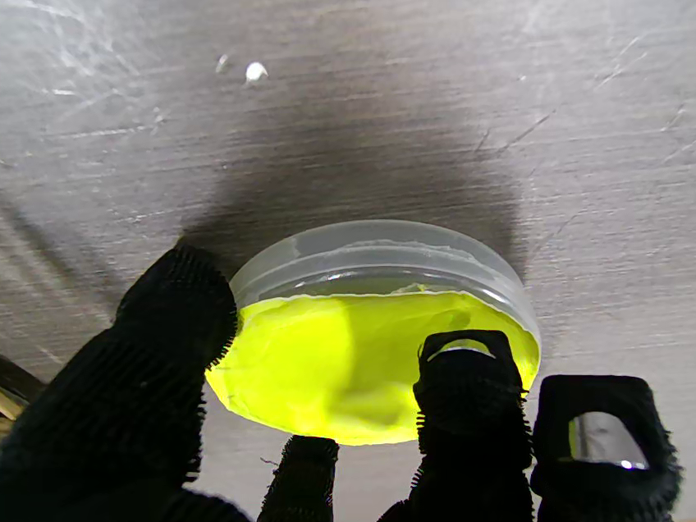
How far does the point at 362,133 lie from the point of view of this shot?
0.082 m
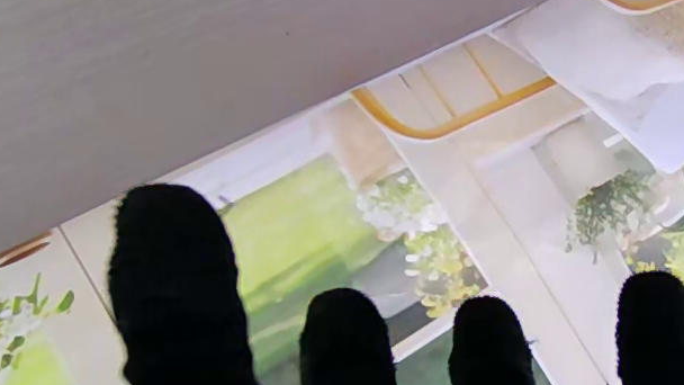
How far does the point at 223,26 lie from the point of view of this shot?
0.389 m
